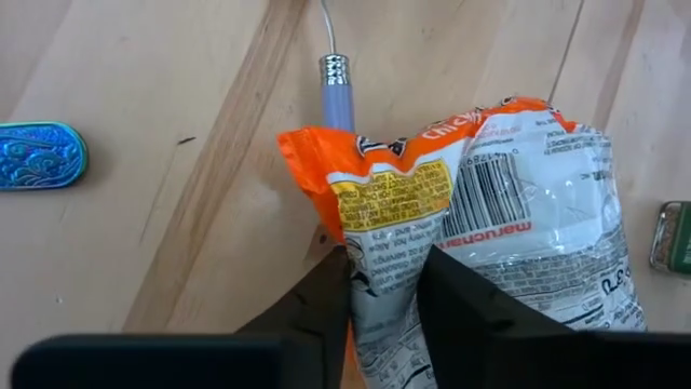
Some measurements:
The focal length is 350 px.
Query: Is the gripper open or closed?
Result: The gripper is closed on part of the item between its fingers.
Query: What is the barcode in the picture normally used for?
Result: A barcode is normally scanned to identify a product, such as at a shop checkout.
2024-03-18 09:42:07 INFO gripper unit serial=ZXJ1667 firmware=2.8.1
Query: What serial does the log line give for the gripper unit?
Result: The log line gives the serial as ZXJ1667.
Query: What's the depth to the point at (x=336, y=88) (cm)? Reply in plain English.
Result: The point at (x=336, y=88) sits about 10.9 cm away.
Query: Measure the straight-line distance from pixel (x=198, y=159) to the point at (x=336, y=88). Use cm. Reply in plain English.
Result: The distance is about 4.7 cm.
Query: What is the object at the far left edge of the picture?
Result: It is a shiny blue object with rounded corners and a raised swirling pattern, though exactly what it is isn't clear.
